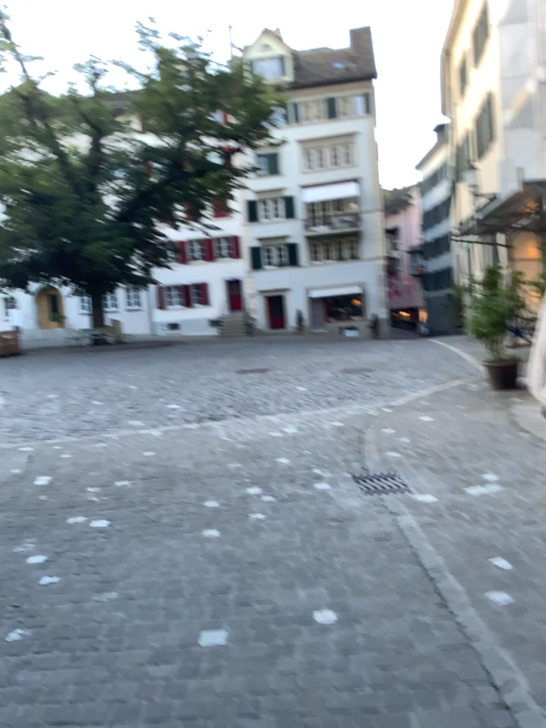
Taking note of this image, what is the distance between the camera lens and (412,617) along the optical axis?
8.35 ft

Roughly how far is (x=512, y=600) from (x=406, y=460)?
2228 mm

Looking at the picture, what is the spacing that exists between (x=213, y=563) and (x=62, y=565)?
0.83 m

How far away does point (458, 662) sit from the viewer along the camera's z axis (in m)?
2.19

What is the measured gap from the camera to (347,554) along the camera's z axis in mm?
3234

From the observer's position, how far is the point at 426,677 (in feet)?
6.96

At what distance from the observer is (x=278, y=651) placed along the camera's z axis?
91.6 inches

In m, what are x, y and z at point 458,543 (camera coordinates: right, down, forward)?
(1.02, 1.03, 3.29)

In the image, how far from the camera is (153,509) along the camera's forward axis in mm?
4129

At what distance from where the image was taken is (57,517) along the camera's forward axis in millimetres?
4078

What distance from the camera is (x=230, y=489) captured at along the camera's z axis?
4496 mm

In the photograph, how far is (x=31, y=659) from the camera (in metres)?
2.36

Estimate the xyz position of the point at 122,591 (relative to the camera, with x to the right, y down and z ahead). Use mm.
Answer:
(-727, 1146, 2924)

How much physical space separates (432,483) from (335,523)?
3.12 ft

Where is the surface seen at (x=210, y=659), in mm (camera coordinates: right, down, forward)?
(-235, 1164, 2303)
